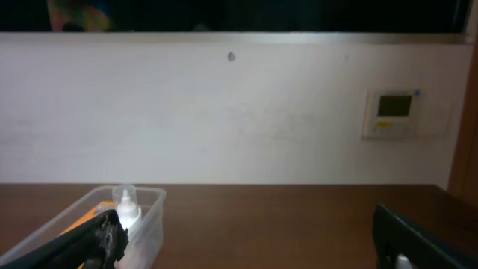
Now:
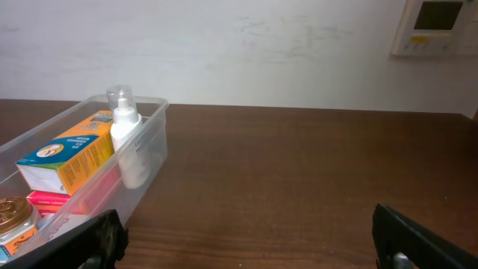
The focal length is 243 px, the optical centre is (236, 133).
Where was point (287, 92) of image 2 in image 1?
[275, 170]
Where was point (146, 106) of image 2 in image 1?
[145, 194]
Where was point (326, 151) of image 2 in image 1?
[313, 231]
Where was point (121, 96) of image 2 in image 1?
[124, 194]
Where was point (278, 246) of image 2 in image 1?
out of view
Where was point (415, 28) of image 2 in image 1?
[378, 114]
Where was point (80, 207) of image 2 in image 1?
out of view
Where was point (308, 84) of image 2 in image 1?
[293, 162]
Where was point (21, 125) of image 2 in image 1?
[18, 212]
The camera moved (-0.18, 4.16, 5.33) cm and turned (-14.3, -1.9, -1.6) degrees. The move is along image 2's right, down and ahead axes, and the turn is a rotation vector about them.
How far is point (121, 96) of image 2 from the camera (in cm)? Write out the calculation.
Same point in image 1: (124, 194)
Lens distortion: small
Without the rotation = (124, 194) rotated by (14.3, 1.9, 1.6) degrees = (136, 129)
Disparity in y = 129 − 96 = 33 px
Pixels from centre = 129 − 133 = -4 px
Depth = (focal length × move down − pixels from centre × move ahead) / disparity = (243 × 4.16 − (-4) × 5.33) / 33 = (1010.88 − (-21.32)) / 33 = 1032.2 / 33 = 31.3 cm
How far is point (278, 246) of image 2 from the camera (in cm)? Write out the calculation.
Same point in image 1: out of view, so can't triangulate
Depth by eye ≈ 27.6 cm
